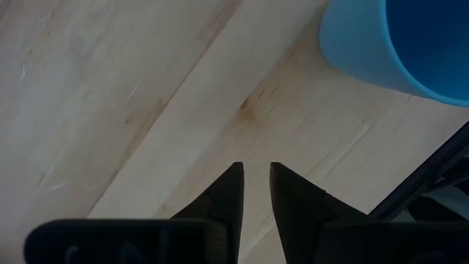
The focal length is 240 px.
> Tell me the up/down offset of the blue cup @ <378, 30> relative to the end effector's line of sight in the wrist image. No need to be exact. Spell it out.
up sixty-one millimetres
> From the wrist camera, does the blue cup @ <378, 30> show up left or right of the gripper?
right
